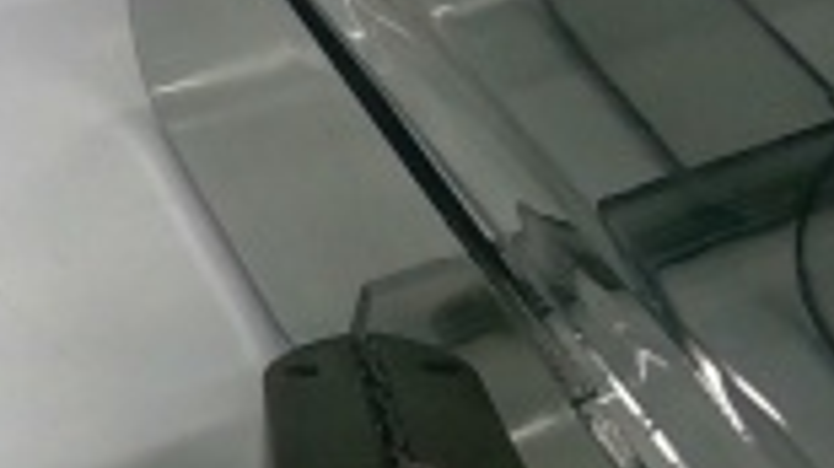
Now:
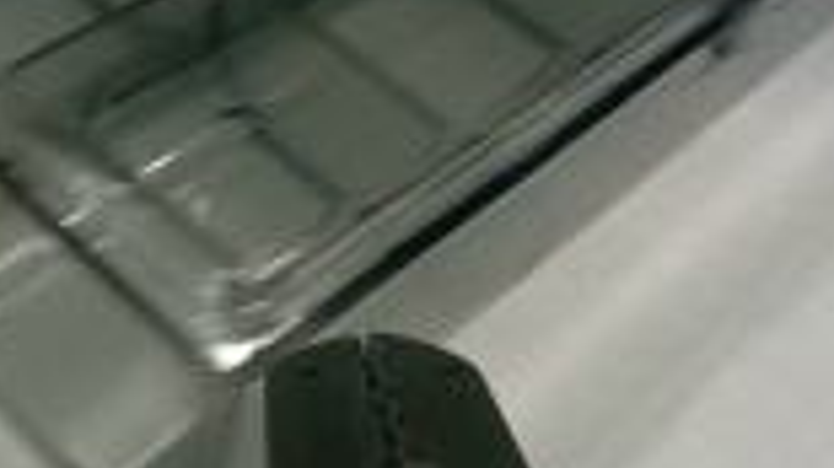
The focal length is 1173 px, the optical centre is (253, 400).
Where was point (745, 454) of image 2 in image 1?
out of view
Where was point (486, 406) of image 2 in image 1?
on the gripper
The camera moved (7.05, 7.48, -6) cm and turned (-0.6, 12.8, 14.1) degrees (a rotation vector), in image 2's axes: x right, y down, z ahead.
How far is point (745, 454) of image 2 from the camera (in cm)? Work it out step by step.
Same point in image 1: out of view, so can't triangulate
Depth ~ 16.5 cm
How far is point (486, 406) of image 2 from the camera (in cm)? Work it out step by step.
Same point in image 1: it moves with the camera, so can't triangulate
Depth ~ 9.3 cm
